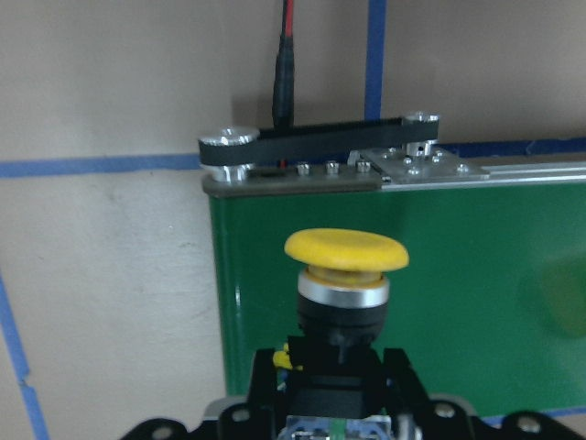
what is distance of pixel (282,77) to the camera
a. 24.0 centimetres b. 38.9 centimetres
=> a
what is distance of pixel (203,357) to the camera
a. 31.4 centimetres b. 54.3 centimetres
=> a
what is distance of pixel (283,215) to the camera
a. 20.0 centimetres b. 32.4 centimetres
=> a
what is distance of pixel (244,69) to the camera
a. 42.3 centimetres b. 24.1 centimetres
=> b
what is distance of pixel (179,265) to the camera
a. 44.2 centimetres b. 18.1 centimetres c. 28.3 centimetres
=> c
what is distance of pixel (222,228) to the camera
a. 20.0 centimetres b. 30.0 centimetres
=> a
